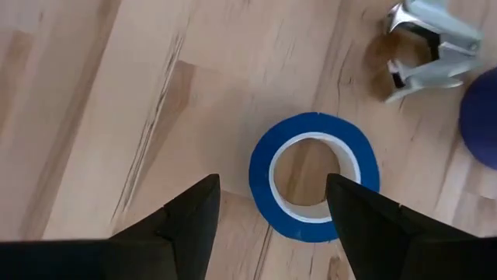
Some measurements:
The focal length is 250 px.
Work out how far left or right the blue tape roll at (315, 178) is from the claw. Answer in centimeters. 2.3 cm right
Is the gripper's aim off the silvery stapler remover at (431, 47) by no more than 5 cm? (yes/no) No
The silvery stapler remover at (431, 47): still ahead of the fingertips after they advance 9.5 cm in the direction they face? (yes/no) No
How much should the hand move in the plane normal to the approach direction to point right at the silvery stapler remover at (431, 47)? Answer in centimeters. 8.2 cm right / 5.5 cm up
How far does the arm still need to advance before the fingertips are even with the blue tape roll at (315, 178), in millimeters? 24 mm
